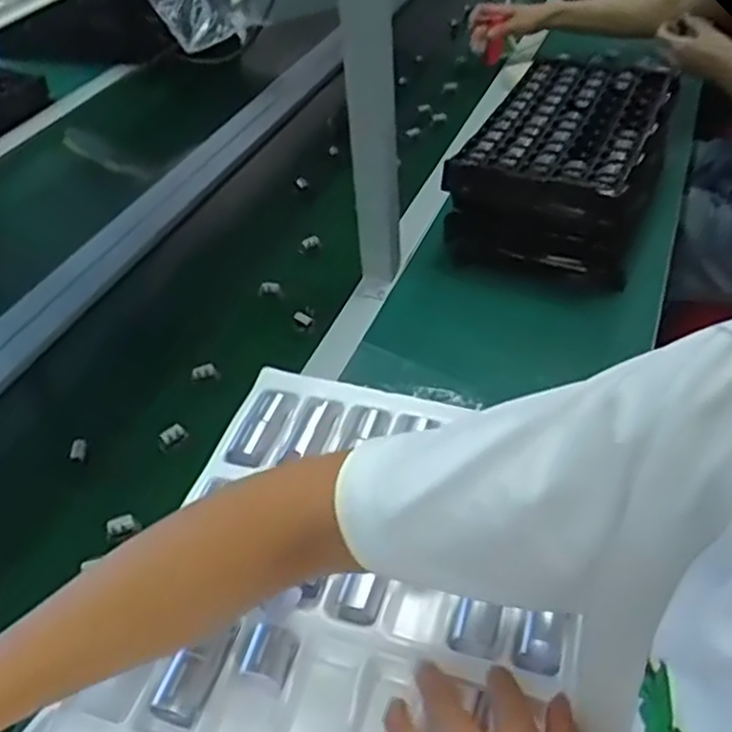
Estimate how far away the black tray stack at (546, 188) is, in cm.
91.9
